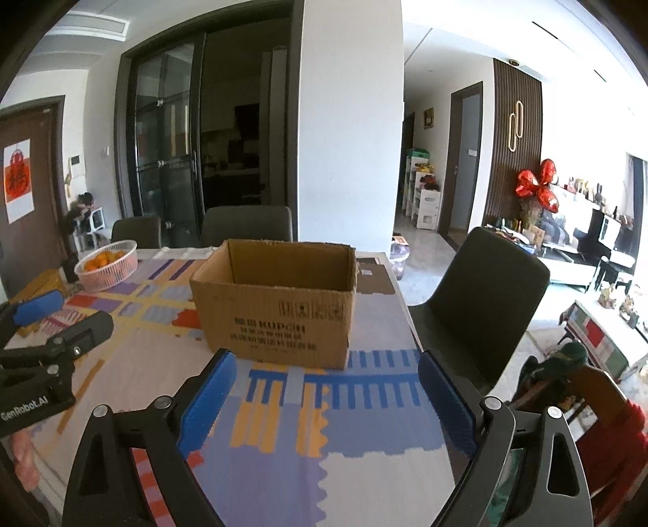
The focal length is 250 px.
How much distance separates the camera from the surface at (431, 173) (meters)?
Answer: 3.41
Estimate how far from the lens the surface at (475, 305) is. Use meters.
Answer: 0.66
Between the surface at (179, 138) and the surface at (364, 341), which is at greater depth?
Answer: surface at (179, 138)
i need the depth for the surface at (185, 187)
Use meters.
Answer: 1.54
What's the depth of the surface at (216, 331) in this frame (meters)?
Answer: 0.35
How far from the camera would you say the surface at (289, 203) is (meters)?
Answer: 1.45
Work out how far the surface at (289, 203) is from the surface at (185, 187). Use meters.
Answer: 0.85
If you measured straight from the surface at (431, 173) to the surface at (475, 305) with a ruler, what would you get (meters)?
Answer: 3.45
